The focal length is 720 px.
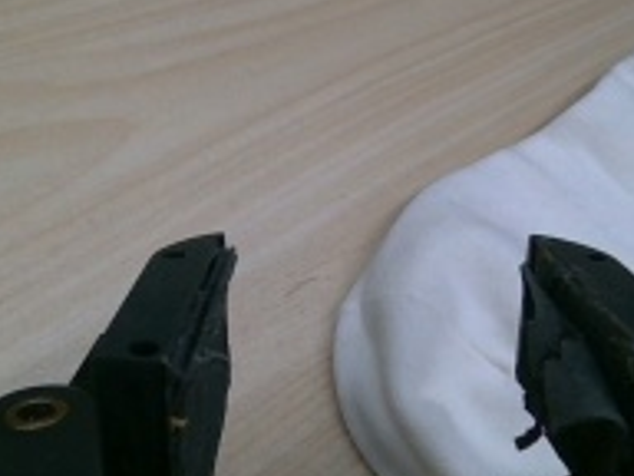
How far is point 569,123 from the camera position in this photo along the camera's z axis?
8.34 inches

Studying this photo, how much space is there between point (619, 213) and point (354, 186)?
0.074 meters

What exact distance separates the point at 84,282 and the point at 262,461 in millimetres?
53

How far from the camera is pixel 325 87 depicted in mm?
202

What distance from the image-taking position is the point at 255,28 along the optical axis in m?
0.210

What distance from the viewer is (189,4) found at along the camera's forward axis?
21.0cm

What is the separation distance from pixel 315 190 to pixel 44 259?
0.066 m

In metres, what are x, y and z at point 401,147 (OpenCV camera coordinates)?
(0.023, -0.024, 0.196)

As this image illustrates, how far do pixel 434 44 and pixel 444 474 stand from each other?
13.9cm

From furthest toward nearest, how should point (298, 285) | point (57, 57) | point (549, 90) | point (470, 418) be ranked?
1. point (549, 90)
2. point (57, 57)
3. point (298, 285)
4. point (470, 418)

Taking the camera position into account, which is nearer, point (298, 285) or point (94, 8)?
point (298, 285)

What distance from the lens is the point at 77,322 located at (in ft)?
0.474

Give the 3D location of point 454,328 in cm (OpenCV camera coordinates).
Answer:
(3.0, 2.0, 15.4)

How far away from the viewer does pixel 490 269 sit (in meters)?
0.165

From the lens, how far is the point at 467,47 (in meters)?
0.229

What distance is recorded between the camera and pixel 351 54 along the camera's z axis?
0.701 feet

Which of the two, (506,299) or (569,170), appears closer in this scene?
(506,299)
